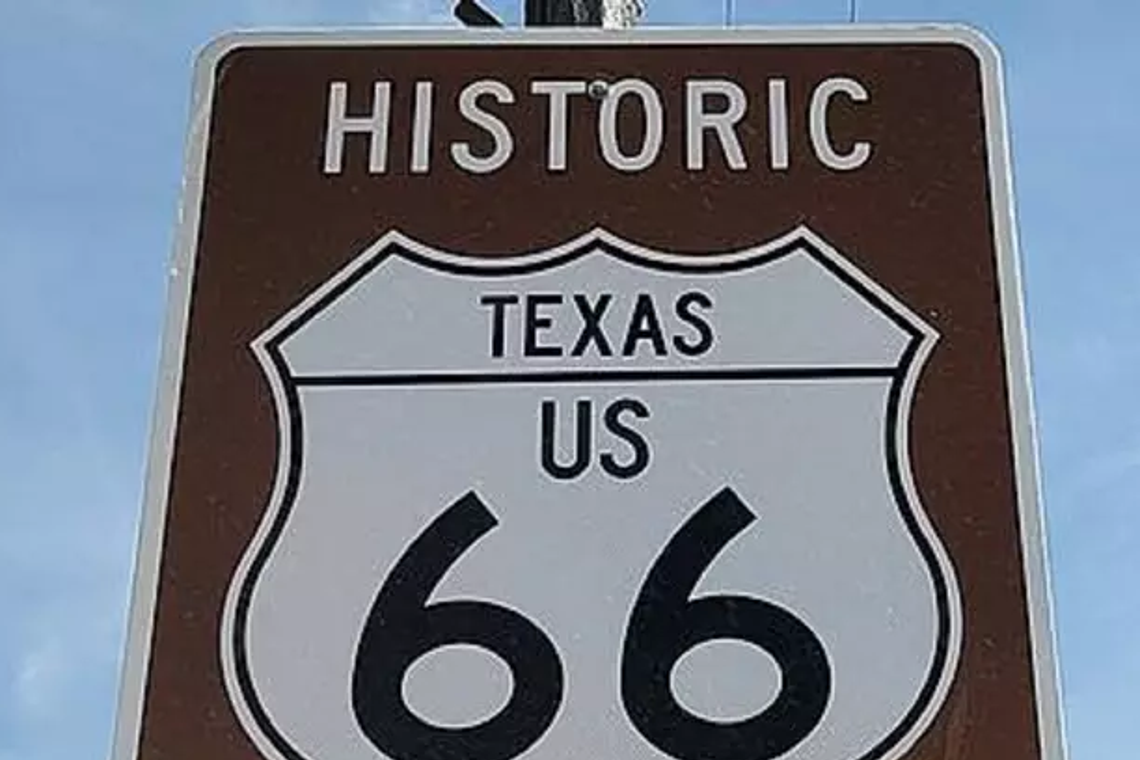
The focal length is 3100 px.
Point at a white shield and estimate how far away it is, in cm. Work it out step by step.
Location: (591, 537)
Edges: (239, 570), (921, 509)
Span in the image = √((921 − 239)² + (570 − 509)²) = 685 px
Physical span ≈ 46.0 cm
Distance = focal length × physical span / span in the image = 3100 × 46.0 / 685 = 208.2 cm
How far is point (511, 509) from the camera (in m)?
2.103
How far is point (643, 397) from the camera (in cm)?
215.0
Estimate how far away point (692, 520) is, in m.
2.097
